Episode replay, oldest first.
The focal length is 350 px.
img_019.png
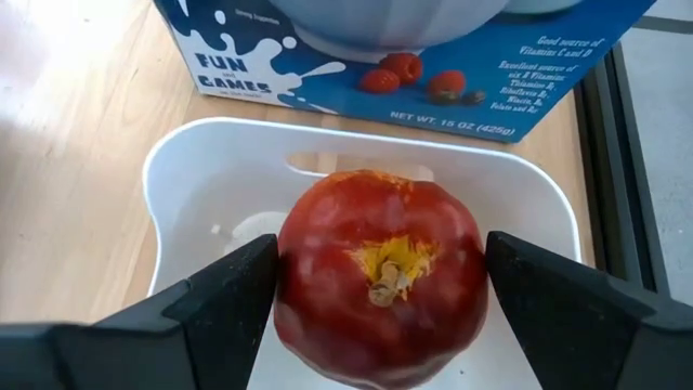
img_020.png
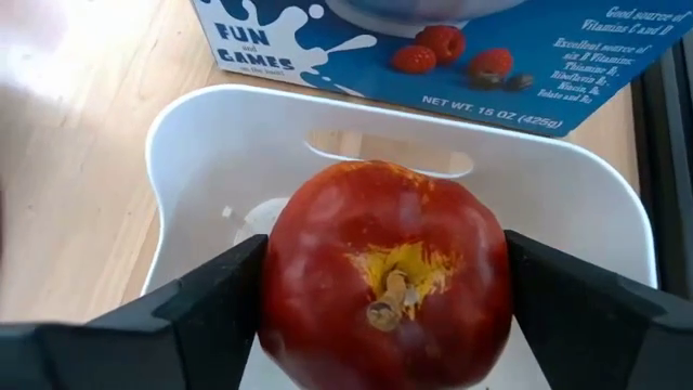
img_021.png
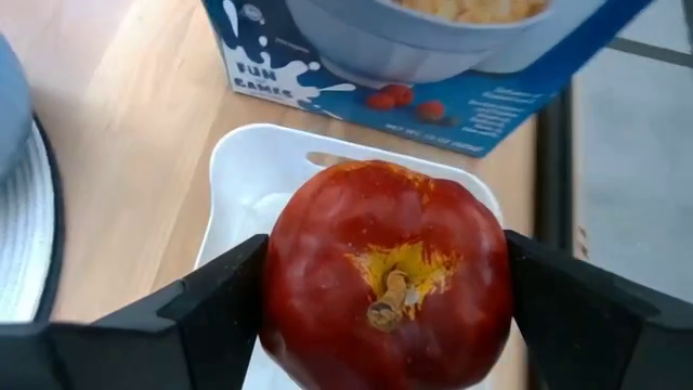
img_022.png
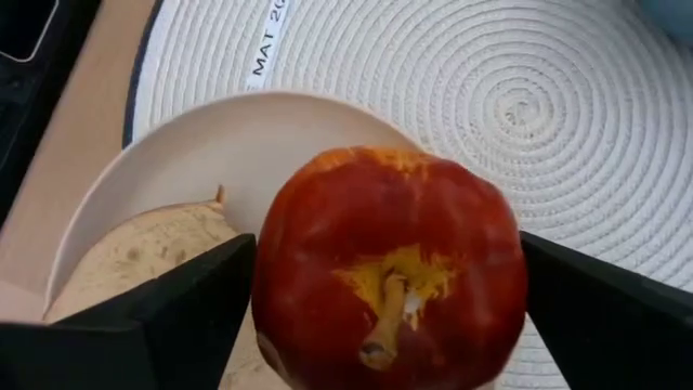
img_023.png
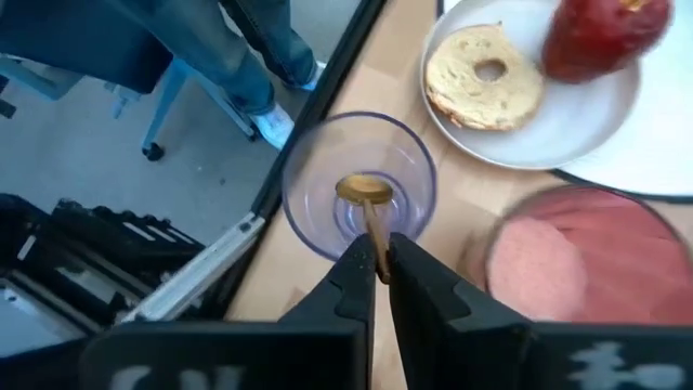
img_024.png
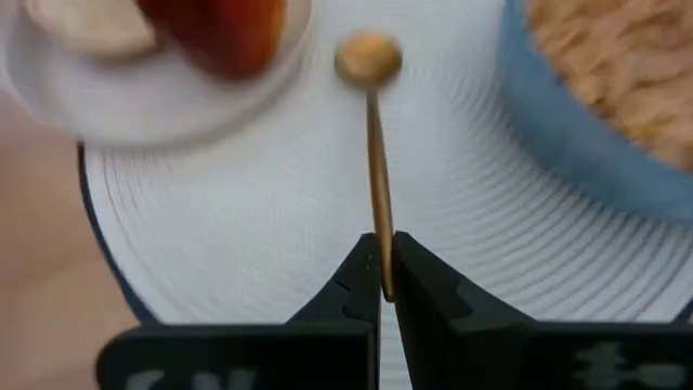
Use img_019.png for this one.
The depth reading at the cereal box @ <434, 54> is 5.9 inches.
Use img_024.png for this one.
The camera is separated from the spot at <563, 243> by 7.0 inches.
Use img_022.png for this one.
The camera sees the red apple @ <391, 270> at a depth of 2.9 inches.
